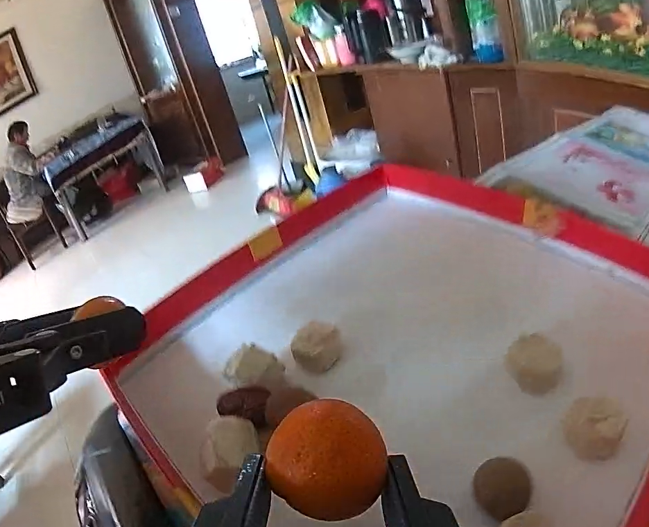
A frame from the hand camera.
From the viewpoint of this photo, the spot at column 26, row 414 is 0.09 meters away.
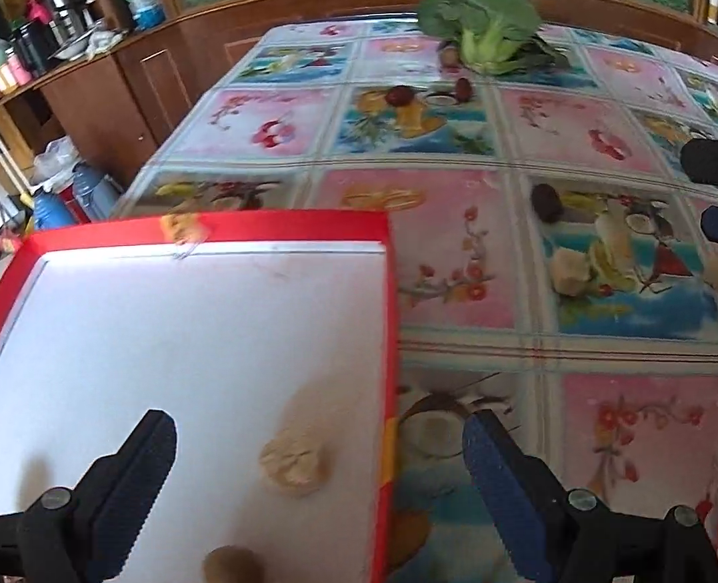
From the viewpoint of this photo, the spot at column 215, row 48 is 1.15 meters away.
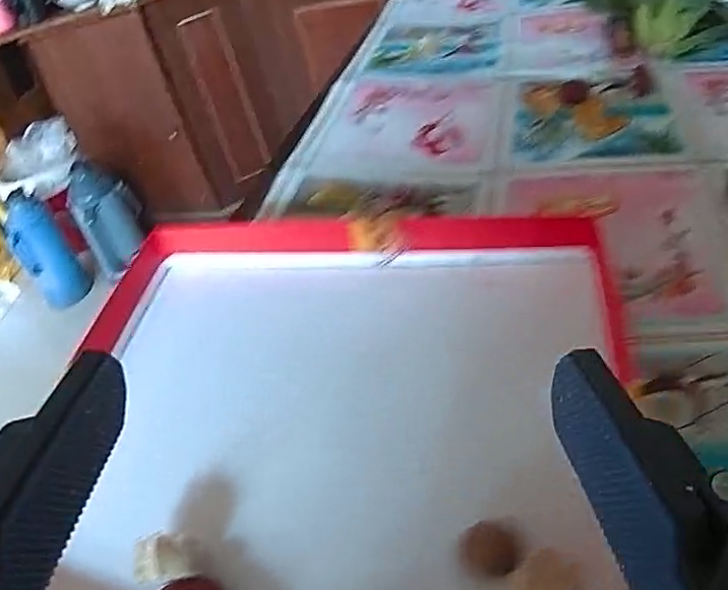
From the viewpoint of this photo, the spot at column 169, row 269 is 0.37 meters away.
